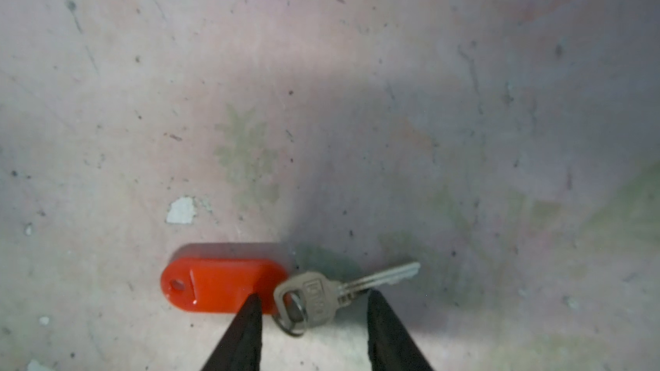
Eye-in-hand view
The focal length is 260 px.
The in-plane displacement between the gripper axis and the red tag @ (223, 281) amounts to 3.1cm left and 0.7cm up.
